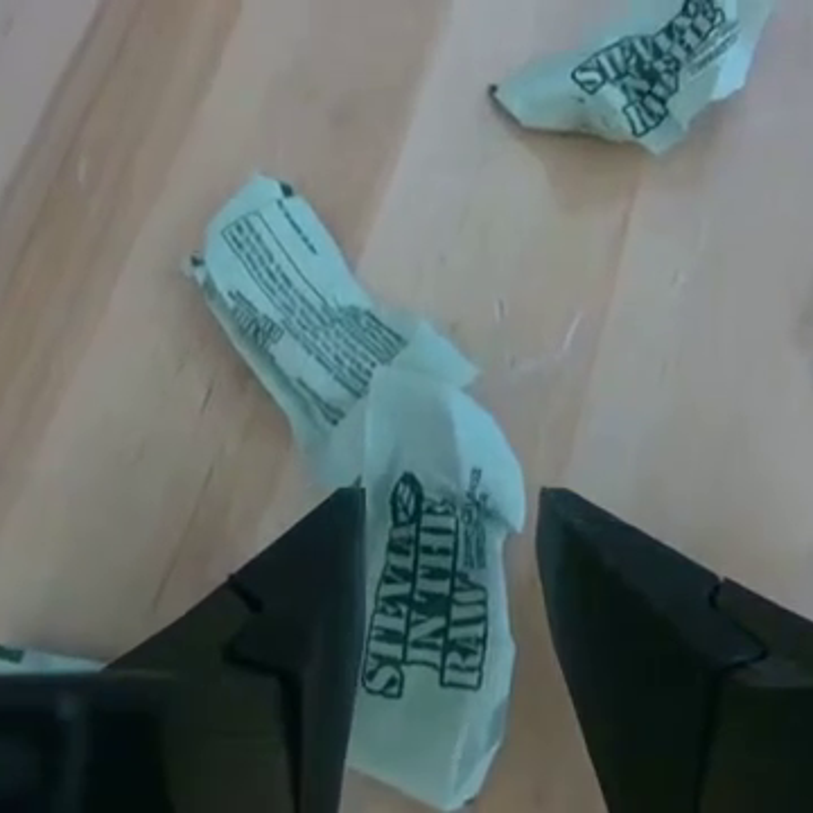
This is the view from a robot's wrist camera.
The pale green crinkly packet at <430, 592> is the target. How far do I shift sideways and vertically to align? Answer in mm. 6 to the left and 9 down
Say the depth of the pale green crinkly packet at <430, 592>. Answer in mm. 108
